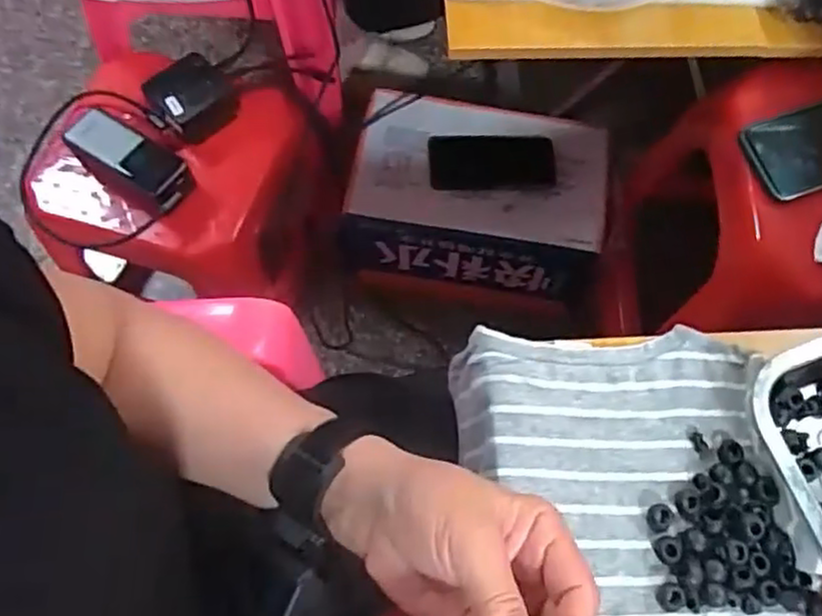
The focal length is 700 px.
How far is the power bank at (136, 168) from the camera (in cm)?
76.1
